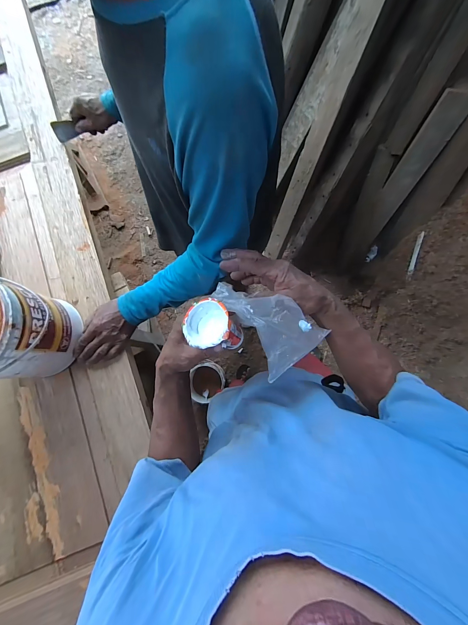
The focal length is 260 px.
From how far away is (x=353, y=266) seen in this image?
4.748ft

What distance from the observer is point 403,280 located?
1372mm

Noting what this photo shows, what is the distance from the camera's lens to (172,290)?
52.6cm

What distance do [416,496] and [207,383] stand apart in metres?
1.262

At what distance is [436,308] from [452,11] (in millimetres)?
1150

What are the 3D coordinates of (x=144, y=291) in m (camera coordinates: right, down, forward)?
(-0.186, -0.044, 0.546)

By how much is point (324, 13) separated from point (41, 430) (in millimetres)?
1425

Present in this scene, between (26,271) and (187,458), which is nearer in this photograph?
(187,458)

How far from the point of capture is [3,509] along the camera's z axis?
53.5 cm

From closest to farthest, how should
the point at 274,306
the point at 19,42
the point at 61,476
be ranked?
the point at 274,306
the point at 61,476
the point at 19,42

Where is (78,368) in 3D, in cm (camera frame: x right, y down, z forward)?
(-35.0, 12.7, 59.3)

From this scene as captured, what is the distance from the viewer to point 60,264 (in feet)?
2.117

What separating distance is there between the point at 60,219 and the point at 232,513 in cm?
73.5

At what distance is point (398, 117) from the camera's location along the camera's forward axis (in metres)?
0.955

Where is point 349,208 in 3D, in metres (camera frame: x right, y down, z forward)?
(0.556, -0.502, 1.256)

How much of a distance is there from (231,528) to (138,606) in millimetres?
84

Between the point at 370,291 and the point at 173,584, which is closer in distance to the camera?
the point at 173,584

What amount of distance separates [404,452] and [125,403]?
51.7cm

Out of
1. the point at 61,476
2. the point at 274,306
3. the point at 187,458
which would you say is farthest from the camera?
the point at 61,476

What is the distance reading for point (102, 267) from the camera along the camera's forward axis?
0.654 metres

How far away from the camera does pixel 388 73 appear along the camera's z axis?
85.5cm

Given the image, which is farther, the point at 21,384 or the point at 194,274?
the point at 21,384

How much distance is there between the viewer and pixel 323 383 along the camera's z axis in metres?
0.531
